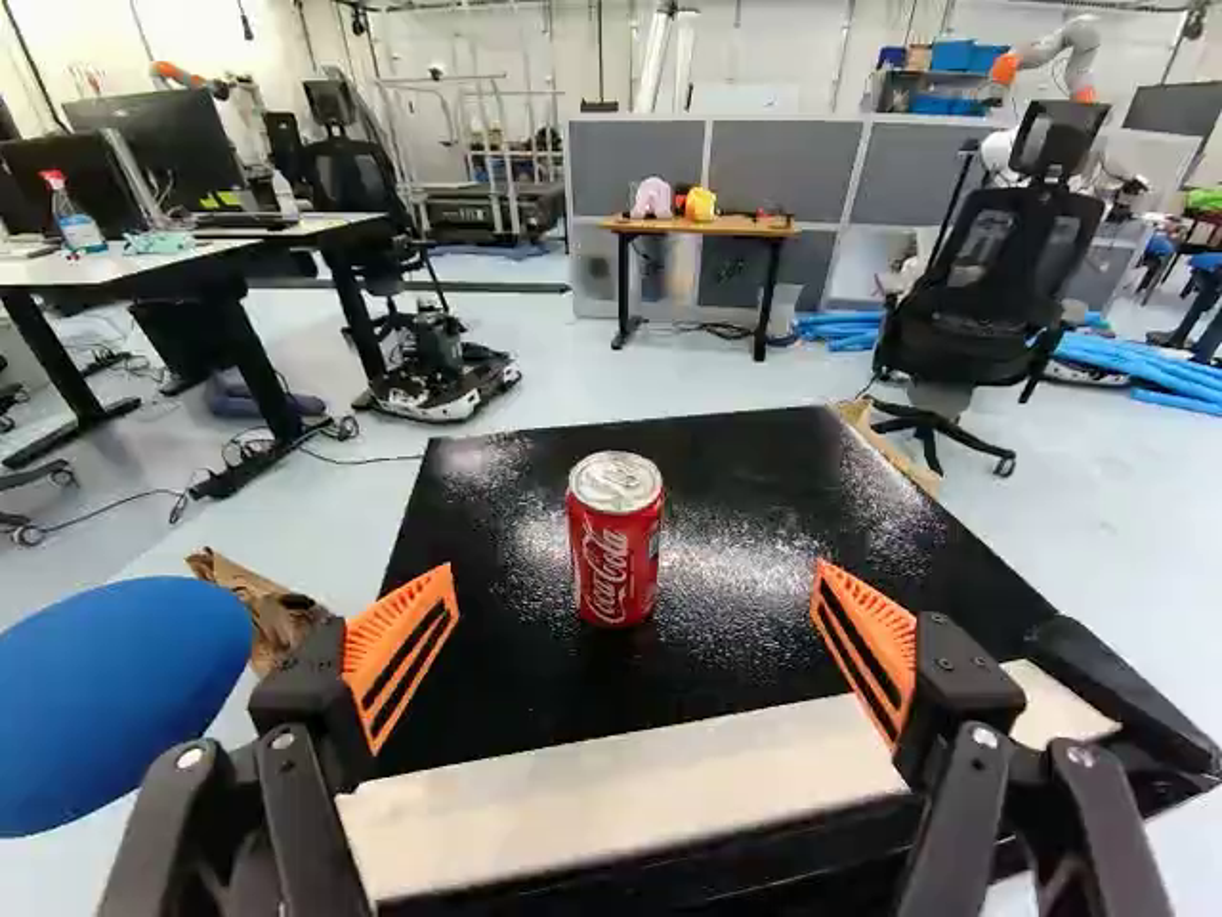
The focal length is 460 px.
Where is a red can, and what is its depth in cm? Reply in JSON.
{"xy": [615, 545], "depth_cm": 25.6}
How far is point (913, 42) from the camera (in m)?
5.160
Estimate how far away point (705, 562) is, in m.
0.353
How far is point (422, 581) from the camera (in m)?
0.160
